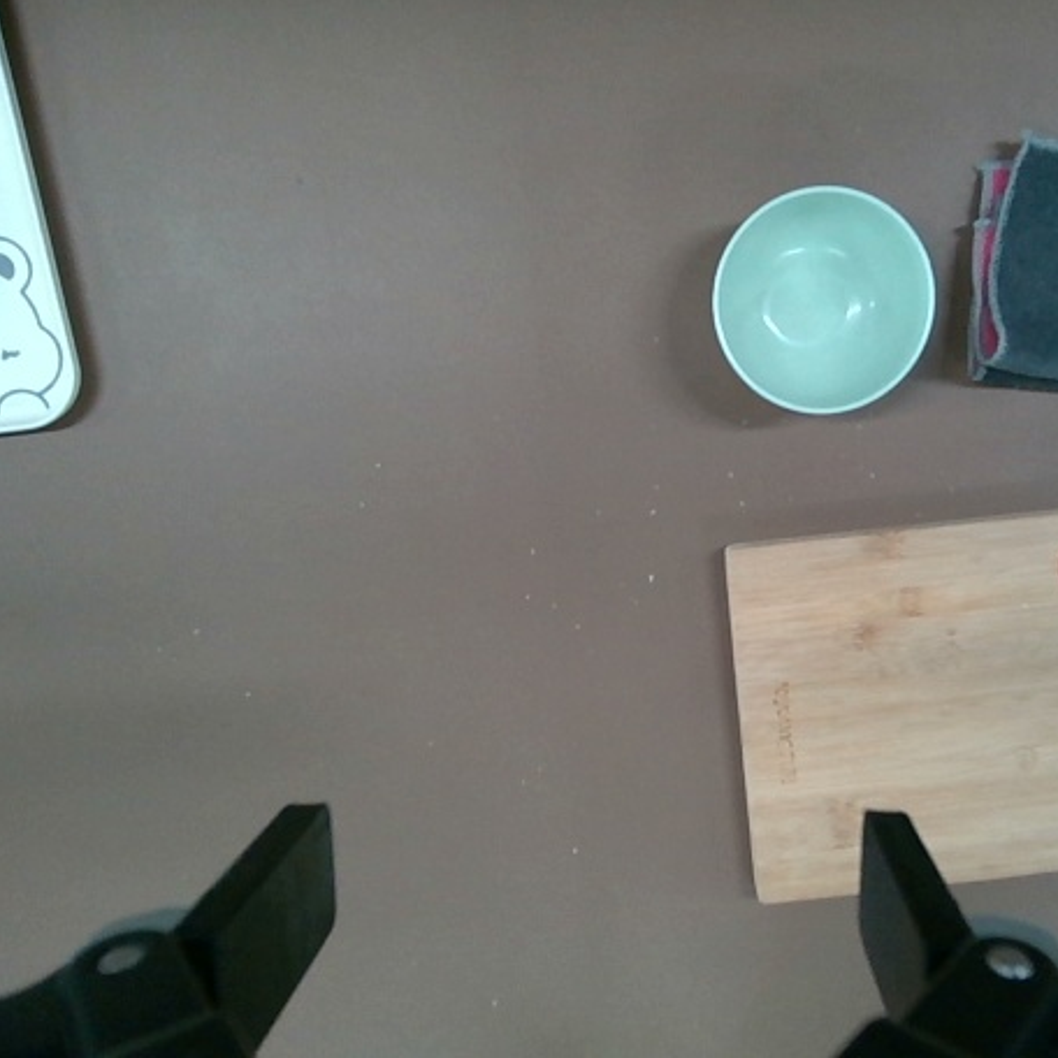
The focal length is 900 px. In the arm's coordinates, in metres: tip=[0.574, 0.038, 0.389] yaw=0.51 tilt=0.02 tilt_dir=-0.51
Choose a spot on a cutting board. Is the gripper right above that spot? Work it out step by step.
Cutting board: at (924, 676)
Going straight down, the gripper lands at: (633, 517)
Gap right in the image ≈ 0.179 m
Gap up in the image ≈ -0.100 m
Image right, in the arm's axes = (cos(yaw), sin(yaw)) = (cos(0.51), sin(0.51)) = (0.873, 0.488)
Image up, in the arm's axes = (-sin(yaw), cos(yaw)) = (-0.488, 0.873)
Move = gap right × image right + gap up × image up = 0.179 × (0.873, 0.488) + (-0.100) × (-0.488, 0.873) = (0.205, 0.000) m
Target = tip + move = (0.574, 0.038) + (0.205, 0.000) = (0.779, 0.038) m
Distance to move = √(0.205² + 0.000²) = 0.205 m
Lined up (within 0.02 m)? 0.205 ≥ 0.02, so no
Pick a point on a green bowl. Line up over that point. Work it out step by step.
Green bowl: at (822, 302)
Going straight down, the gripper lands at: (633, 517)
Gap right in the image ≈ 0.111 m
Gap up in the image ≈ 0.127 m
Image right, in the arm's axes = (cos(yaw), sin(yaw)) = (cos(0.51), sin(0.51)) = (0.873, 0.488)
Image up, in the arm's axes = (-sin(yaw), cos(yaw)) = (-0.488, 0.873)
Move = gap right × image right + gap up × image up = 0.111 × (0.873, 0.488) + 0.127 × (-0.488, 0.873) = (0.035, 0.165) m
Target = tip + move = (0.574, 0.038) + (0.035, 0.165) = (0.609, 0.203) m
Distance to move = √(0.035² + 0.165²) = 0.169 m
Lined up to begin with (within 0.02 m)? 0.169 ≥ 0.02, so no
